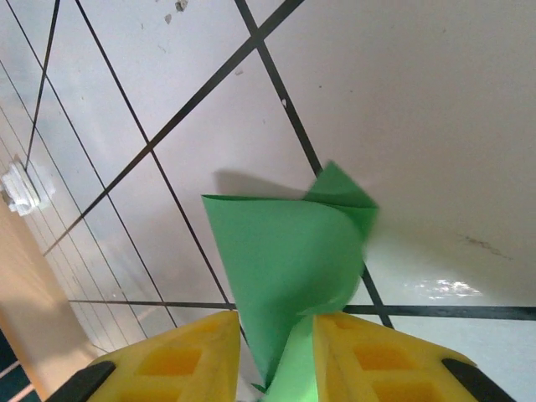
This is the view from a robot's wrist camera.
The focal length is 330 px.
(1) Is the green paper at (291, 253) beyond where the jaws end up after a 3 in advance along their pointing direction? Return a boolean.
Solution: false
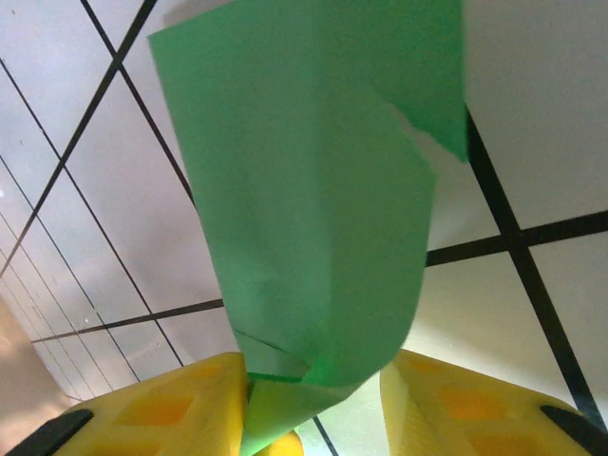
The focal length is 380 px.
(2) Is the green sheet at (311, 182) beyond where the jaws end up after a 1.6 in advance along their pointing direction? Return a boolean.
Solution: false
